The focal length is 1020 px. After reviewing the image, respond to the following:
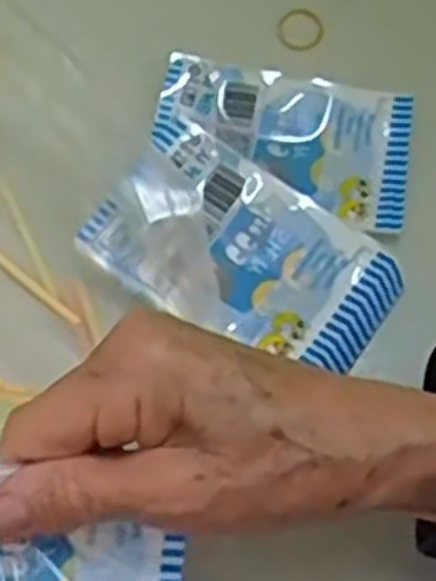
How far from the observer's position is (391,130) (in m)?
0.43

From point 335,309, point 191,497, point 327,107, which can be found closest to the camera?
point 191,497

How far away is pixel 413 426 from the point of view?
29.0 centimetres

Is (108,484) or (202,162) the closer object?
(108,484)

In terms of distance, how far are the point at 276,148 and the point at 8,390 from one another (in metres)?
0.15

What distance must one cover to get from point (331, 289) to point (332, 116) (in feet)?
0.28

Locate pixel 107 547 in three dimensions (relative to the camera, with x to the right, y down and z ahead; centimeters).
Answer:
(-3.2, 7.4, 29.9)

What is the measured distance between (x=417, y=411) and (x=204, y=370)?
0.07 metres

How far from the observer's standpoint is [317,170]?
1.397 ft

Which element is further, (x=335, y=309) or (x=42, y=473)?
(x=335, y=309)

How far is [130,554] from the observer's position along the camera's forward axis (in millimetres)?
300

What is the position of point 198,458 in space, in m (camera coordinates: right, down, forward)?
(-0.005, 0.045, 0.276)

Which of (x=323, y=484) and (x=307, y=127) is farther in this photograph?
(x=307, y=127)

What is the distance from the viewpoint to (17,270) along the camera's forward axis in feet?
1.32

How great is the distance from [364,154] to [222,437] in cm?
18.6

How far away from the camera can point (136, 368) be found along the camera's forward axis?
0.27m

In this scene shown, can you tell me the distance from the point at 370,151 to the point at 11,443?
0.21 m

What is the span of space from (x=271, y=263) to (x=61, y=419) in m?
0.13

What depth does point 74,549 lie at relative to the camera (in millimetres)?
297

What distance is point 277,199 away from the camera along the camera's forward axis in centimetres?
39.8

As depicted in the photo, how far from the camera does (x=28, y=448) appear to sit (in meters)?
0.29

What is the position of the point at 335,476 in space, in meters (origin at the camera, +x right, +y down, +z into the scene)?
(0.032, 0.050, 0.278)

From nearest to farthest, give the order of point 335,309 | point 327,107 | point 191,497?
point 191,497, point 335,309, point 327,107
